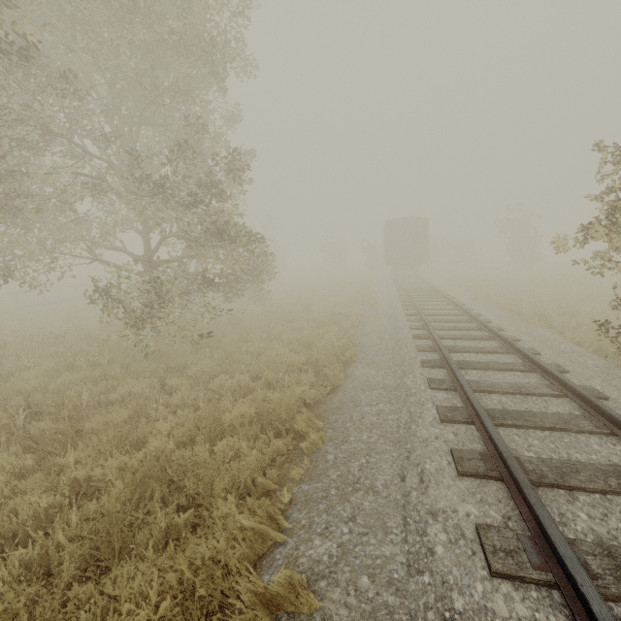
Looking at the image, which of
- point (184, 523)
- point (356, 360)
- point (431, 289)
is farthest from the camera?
point (431, 289)

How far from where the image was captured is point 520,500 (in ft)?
9.09

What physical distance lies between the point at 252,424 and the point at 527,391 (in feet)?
14.5

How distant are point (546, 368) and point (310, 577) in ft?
16.8

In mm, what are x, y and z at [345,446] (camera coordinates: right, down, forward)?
(462, 1780, 4055)

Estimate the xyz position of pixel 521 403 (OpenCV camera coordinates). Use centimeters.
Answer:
(315, 138, 464)

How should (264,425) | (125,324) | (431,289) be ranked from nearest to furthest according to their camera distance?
1. (264,425)
2. (125,324)
3. (431,289)

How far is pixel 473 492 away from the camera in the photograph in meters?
2.99

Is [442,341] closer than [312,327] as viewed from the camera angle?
Yes

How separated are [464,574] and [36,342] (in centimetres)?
1254

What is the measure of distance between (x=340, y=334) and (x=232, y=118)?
31.7ft

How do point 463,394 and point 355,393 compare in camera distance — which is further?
point 355,393

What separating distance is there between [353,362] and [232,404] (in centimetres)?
292

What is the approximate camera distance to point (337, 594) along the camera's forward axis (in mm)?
2283

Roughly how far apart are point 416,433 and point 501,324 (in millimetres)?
7006

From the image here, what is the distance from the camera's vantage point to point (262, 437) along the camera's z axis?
4977 millimetres

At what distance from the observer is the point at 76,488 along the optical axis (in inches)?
164

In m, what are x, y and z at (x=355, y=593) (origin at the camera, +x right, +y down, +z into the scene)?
(0.33, 2.08, 2.29)

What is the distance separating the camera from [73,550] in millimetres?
3031

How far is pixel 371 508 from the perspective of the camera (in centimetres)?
303

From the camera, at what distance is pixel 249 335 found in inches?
412
